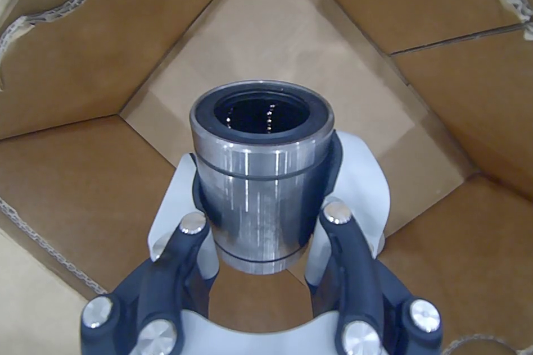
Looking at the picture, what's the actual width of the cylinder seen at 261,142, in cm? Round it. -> I'd say 5 cm.
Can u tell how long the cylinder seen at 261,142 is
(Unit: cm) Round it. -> It comes to about 8 cm.
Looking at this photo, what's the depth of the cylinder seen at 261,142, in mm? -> About 81 mm.
